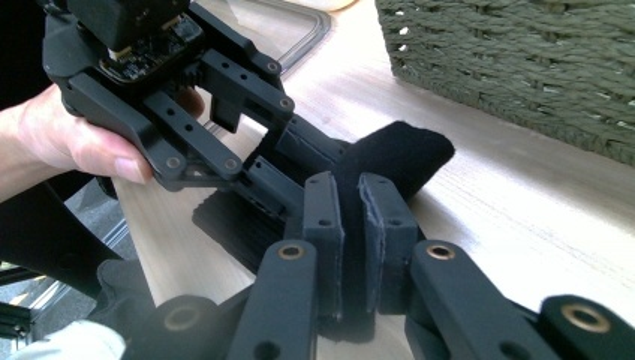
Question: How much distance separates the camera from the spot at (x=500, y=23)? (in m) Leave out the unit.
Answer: 0.128

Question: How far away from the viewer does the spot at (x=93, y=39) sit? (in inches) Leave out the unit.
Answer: 5.2

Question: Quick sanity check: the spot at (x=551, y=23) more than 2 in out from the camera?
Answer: Yes.

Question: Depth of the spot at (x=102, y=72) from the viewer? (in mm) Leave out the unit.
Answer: 129

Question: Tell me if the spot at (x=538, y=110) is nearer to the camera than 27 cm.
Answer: Yes.

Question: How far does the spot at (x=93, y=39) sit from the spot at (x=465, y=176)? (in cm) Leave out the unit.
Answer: 17.3

